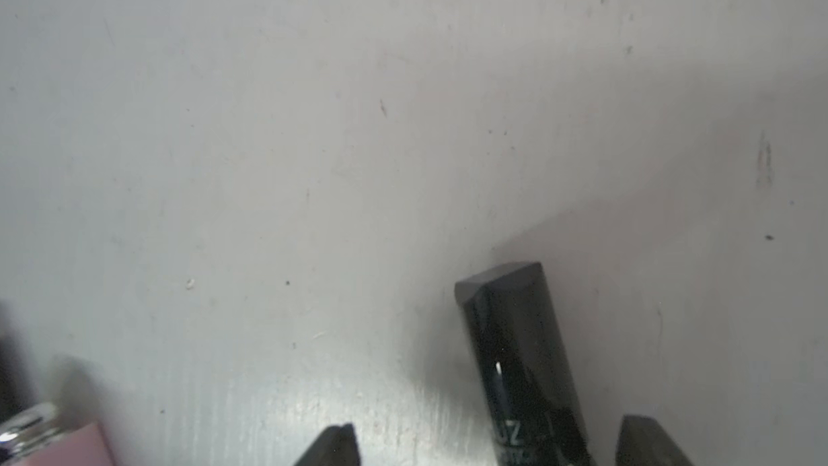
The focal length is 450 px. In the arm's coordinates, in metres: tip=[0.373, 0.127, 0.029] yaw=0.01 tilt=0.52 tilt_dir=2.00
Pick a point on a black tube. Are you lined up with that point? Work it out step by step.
Black tube: pixel (513, 353)
Spot straight below the gripper: (482, 396)
Error right in the image ~ 0.010 m
Error up in the image ~ 0.018 m
Image right, in the arm's axes = (cos(yaw), sin(yaw)) = (cos(0.01), sin(0.01)) = (1.000, 0.010)
Image up, in the arm's axes = (-sin(yaw), cos(yaw)) = (-0.010, 1.000)
Move = error right * image right + error up * image up = 0.010 * (1.000, 0.010) + 0.018 * (-0.010, 1.000) = (0.010, 0.018) m
Goal = tip + move = (0.373, 0.127) + (0.010, 0.018) = (0.383, 0.145) m
Length of the move = sqrt(0.010**2 + 0.018**2) = 0.021 m
Lined up (within 0.02 m)? 0.021 >= 0.02, so no
